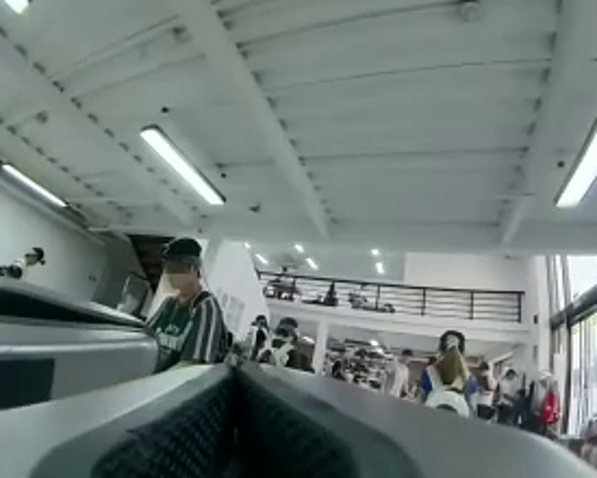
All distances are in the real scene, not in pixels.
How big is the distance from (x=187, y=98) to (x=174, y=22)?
2.634ft

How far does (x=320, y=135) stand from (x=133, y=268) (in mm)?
4082

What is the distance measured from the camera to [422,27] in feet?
5.786

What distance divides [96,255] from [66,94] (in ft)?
10.575

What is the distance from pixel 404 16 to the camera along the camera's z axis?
1717 mm

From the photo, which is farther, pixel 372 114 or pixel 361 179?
pixel 361 179

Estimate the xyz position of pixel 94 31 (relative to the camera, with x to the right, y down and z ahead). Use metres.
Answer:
(-1.578, -1.647, 1.983)

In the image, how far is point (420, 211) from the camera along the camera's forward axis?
3801mm

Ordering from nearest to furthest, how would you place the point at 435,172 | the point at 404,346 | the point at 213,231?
the point at 435,172 < the point at 213,231 < the point at 404,346

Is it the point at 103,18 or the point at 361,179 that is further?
the point at 361,179

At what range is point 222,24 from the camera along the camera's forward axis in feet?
6.186

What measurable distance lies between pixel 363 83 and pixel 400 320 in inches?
208.62

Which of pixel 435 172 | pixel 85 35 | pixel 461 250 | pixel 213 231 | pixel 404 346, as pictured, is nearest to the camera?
pixel 85 35

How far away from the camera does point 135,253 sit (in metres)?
5.238

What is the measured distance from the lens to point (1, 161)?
150.54 inches

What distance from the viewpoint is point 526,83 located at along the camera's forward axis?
1.981 metres

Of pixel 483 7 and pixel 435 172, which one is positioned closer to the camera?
pixel 483 7

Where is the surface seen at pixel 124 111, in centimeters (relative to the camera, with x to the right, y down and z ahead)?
(-175.7, -129.5, 290.7)

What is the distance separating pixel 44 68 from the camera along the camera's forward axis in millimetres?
2387

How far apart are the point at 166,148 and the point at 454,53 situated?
2.427 metres

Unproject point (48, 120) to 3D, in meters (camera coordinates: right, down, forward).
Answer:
(-3.103, -1.452, 3.223)

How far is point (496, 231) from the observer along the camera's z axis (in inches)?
146.81

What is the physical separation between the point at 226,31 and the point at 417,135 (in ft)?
5.693
